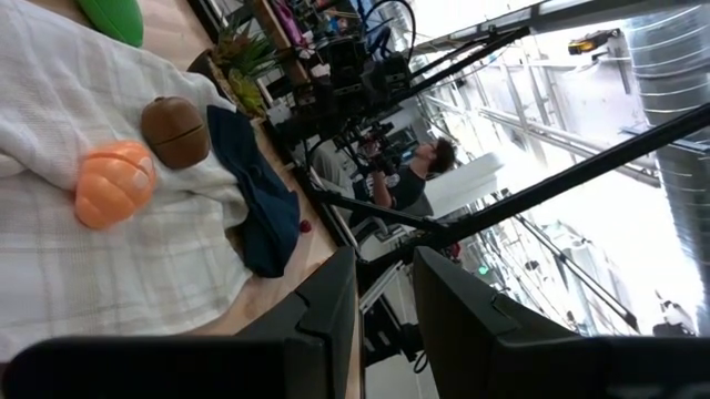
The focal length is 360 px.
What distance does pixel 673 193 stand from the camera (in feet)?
7.67

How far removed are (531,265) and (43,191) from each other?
16.738 feet

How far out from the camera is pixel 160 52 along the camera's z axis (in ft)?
1.50

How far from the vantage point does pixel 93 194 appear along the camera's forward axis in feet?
0.74

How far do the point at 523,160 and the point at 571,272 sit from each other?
145.6cm

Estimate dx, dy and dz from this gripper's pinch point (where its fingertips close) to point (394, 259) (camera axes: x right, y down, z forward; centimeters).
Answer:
(7.6, 11.4, 72.6)

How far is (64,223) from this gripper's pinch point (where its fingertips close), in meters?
0.22

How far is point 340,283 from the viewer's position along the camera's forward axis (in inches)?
3.11

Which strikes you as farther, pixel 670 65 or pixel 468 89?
pixel 468 89

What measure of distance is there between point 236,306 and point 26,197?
20.2 cm

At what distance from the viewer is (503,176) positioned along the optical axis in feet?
14.36

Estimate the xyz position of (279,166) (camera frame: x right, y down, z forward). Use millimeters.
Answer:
(-152, -70, 699)

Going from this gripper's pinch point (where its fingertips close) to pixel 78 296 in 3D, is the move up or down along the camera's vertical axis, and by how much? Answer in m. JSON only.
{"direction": "down", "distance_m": 0.037}

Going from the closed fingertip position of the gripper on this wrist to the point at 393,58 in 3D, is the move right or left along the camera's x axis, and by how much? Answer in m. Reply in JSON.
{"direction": "right", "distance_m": 0.046}

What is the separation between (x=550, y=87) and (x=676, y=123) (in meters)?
3.60

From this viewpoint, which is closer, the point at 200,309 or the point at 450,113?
the point at 200,309

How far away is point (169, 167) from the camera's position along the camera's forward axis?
0.34m

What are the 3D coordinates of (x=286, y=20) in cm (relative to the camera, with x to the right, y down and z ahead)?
(-36.9, -95.3, 186.9)

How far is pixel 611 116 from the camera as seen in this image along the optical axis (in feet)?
10.47

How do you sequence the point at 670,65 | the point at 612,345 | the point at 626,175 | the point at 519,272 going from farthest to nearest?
1. the point at 519,272
2. the point at 626,175
3. the point at 670,65
4. the point at 612,345

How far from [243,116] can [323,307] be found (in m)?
0.43

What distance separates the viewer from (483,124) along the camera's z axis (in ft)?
15.97

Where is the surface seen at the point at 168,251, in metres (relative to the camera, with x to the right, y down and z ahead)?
(-0.161, 0.041, 0.304)

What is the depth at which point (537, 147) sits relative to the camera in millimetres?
4274

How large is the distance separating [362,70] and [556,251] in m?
4.50

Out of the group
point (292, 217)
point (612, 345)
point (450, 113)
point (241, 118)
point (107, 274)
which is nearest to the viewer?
point (612, 345)
